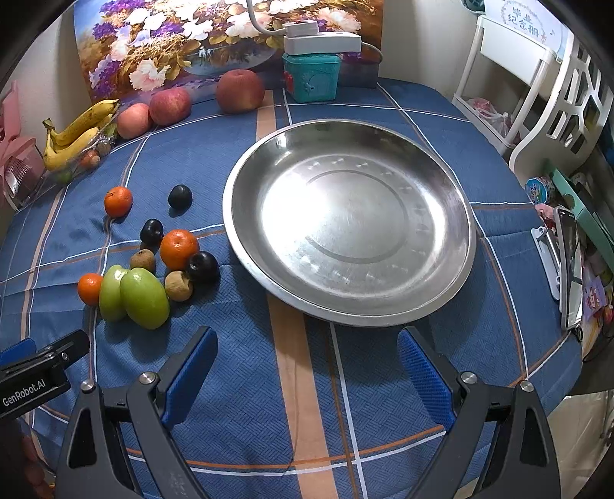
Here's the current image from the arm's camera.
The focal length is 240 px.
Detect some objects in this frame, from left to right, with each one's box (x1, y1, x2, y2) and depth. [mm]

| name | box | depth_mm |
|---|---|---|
| green fruit | [99, 265, 129, 322] | 151 |
| red apple | [116, 102, 152, 139] | 272 |
| green fruit | [120, 268, 170, 330] | 149 |
| black plum | [140, 219, 164, 246] | 196 |
| red apple | [149, 88, 191, 126] | 274 |
| black plum | [168, 184, 193, 211] | 215 |
| black plum | [185, 251, 220, 283] | 172 |
| red apple | [216, 69, 265, 114] | 268 |
| round metal tray | [223, 119, 476, 327] | 220 |
| teal plastic container | [283, 53, 341, 103] | 281 |

